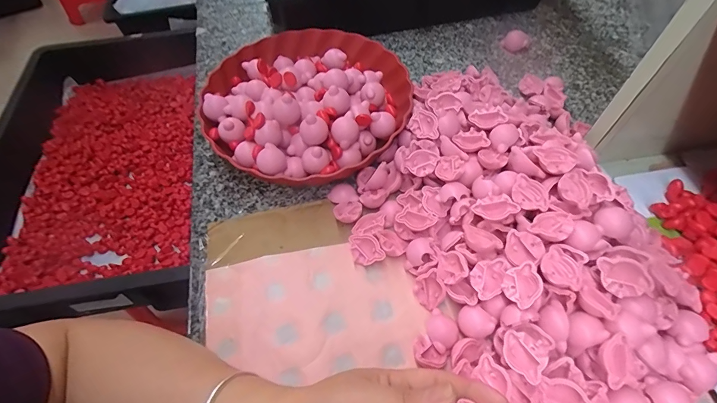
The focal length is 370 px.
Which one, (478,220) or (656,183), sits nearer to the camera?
(478,220)

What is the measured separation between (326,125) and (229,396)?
0.25 meters

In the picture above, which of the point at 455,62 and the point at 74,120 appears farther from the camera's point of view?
the point at 74,120

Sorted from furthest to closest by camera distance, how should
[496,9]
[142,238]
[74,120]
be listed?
[74,120] > [142,238] > [496,9]

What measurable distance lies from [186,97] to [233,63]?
395 mm

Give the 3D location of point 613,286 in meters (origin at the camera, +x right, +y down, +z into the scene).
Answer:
(0.190, 0.063, 0.277)

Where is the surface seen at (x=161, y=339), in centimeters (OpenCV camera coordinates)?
(-15.1, 10.6, 28.5)

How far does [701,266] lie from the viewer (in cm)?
32.4

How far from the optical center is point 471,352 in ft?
1.00

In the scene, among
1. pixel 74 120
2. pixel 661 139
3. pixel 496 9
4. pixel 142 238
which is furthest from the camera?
pixel 74 120

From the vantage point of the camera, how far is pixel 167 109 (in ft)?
2.54

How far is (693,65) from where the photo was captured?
0.30 meters

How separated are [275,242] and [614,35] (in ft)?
1.88

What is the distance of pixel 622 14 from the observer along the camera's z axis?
1.893 ft

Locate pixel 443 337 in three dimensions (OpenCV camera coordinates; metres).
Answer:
(0.069, 0.112, 0.306)

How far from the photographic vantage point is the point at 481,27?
0.57 meters

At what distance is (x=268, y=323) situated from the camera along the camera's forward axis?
0.33 meters

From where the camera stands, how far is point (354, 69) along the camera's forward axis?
0.43 metres

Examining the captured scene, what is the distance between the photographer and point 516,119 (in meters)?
0.37

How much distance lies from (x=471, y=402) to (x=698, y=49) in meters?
0.31

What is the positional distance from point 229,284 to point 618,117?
0.39 metres

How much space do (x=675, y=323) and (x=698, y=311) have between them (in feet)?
0.09

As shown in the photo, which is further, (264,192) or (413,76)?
(413,76)
